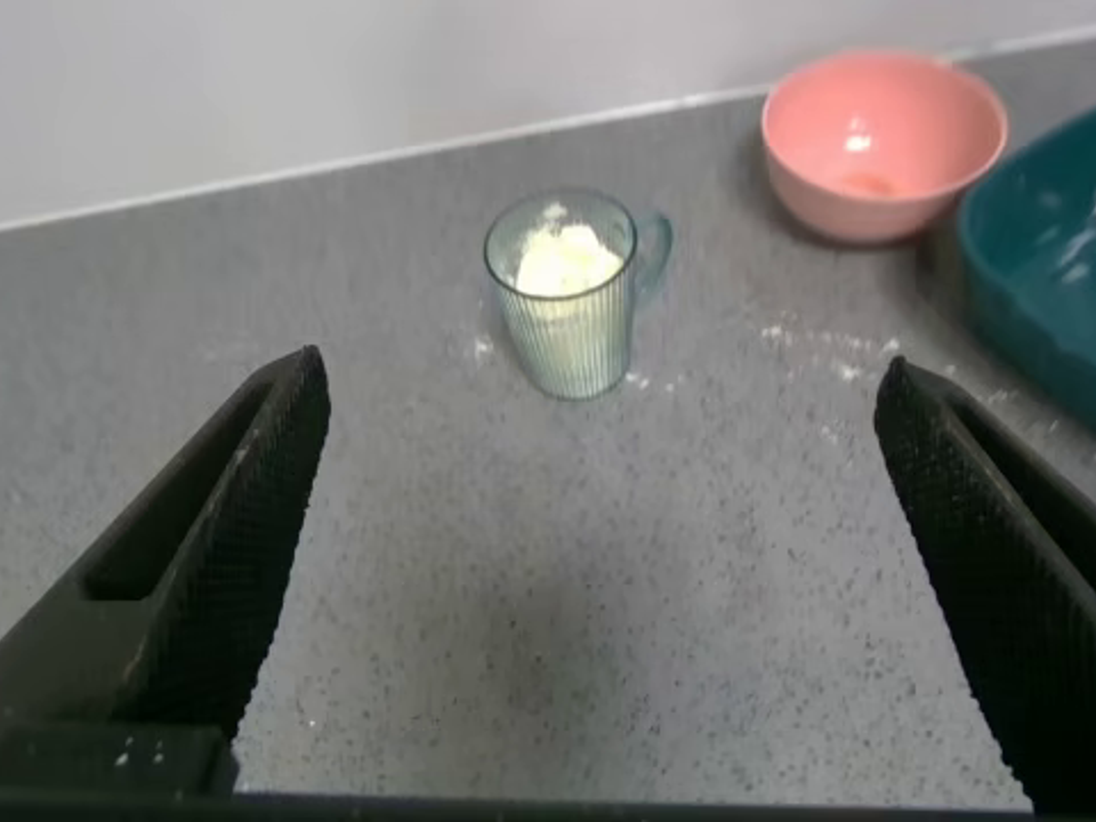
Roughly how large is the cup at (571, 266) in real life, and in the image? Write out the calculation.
True size: about 11.9 cm
Edges: (532, 379), (597, 192)
Size in pixels = sqrt((597 - 532)^2 + (379 - 192)^2) = 198 px
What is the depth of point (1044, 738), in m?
0.082
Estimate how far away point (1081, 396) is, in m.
0.385
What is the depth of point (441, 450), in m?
0.473
